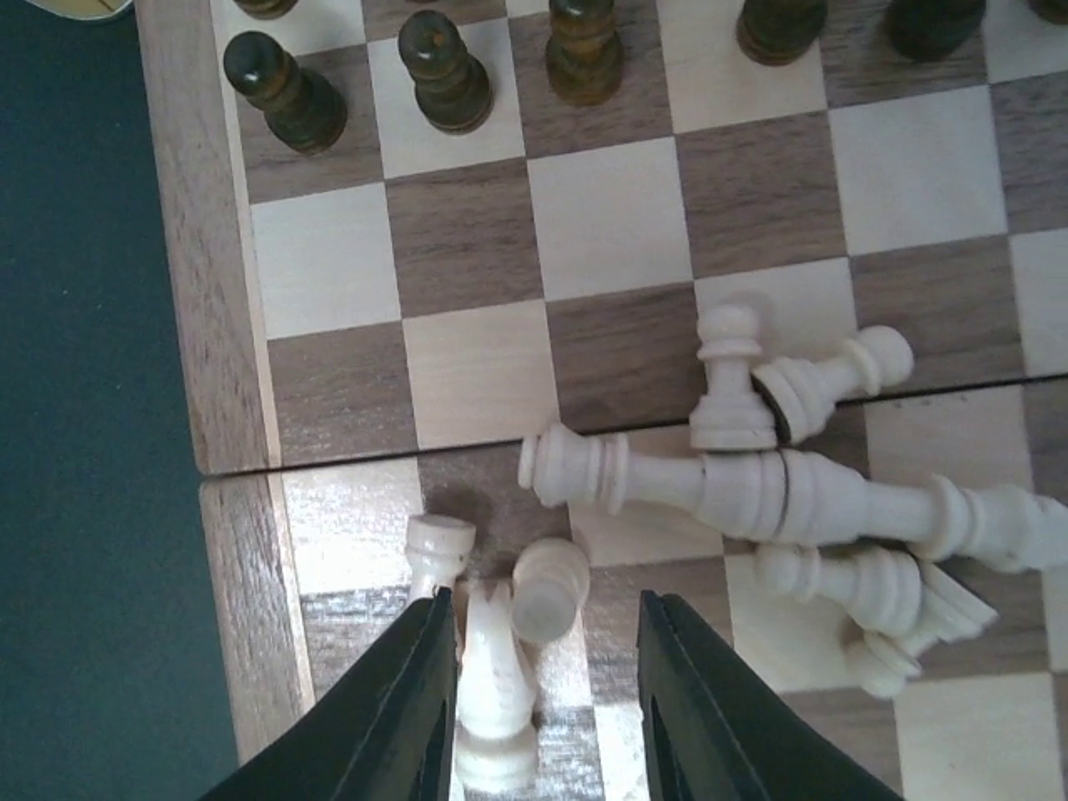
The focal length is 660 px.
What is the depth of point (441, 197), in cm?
13.8
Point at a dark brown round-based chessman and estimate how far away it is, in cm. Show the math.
Position in the image: (306, 112)
Opposite edges: (233, 40), (335, 142)
Apparent size = √((335 - 233)² + (142 - 40)²) = 144 px
Physical size ≈ 2.8 cm
Depth = focal length · physical size / apparent size = 660 · 2.8 / 144 = 12.8 cm
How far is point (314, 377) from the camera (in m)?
0.141
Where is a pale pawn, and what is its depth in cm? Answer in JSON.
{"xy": [876, 584], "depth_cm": 11.8}
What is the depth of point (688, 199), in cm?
13.2
